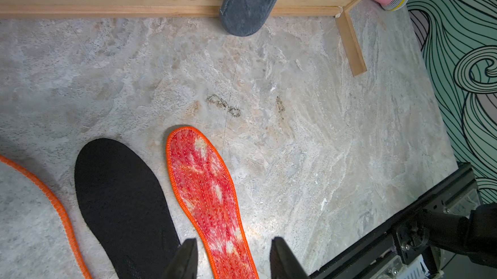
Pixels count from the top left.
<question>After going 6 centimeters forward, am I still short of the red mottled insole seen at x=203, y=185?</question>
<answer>yes</answer>
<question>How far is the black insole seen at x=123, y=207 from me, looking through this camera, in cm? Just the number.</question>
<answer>21.5</answer>
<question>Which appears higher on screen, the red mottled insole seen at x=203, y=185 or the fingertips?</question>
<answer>the red mottled insole seen at x=203, y=185</answer>
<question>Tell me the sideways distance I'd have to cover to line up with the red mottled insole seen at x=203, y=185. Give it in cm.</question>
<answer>left by 3.9</answer>
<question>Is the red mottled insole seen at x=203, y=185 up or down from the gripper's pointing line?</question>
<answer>down</answer>
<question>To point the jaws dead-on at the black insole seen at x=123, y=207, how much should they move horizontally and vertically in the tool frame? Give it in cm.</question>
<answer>left by 12.3 / down by 7.5</answer>
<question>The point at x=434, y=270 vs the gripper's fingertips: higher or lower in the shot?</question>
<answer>lower</answer>
